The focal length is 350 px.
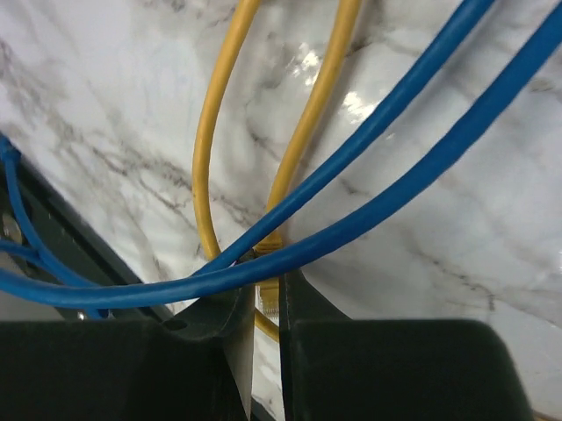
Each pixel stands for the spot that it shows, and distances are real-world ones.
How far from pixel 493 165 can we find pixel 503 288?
4.1 centimetres

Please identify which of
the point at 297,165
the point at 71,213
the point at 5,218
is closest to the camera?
the point at 297,165

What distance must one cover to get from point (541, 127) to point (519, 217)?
0.026 meters

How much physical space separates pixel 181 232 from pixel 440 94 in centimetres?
14.3

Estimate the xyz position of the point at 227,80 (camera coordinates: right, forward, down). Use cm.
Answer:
(-2.0, 12.6, -4.8)

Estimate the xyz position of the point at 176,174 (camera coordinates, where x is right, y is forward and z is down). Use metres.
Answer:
(-0.054, 0.172, -0.019)

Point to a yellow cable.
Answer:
(299, 140)

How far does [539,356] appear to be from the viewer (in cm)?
11.1

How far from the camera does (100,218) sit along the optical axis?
0.758ft

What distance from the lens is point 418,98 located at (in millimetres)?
101

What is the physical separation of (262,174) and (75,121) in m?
0.136

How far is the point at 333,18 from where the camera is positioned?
4.13 inches

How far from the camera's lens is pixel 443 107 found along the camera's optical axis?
0.323 ft

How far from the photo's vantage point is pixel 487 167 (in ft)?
0.323

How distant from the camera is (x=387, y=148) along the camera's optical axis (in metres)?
0.111

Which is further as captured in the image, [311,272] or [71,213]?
[71,213]

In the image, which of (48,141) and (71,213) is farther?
(71,213)

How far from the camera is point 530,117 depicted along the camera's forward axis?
8.9cm
